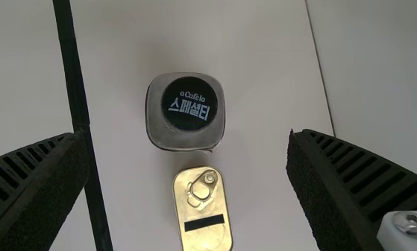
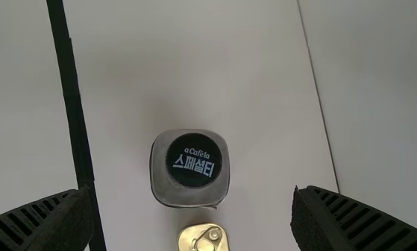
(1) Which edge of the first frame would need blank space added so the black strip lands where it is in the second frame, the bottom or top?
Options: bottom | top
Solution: top
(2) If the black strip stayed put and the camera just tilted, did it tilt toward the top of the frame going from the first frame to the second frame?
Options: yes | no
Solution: yes
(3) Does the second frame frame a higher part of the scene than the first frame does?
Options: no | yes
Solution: yes
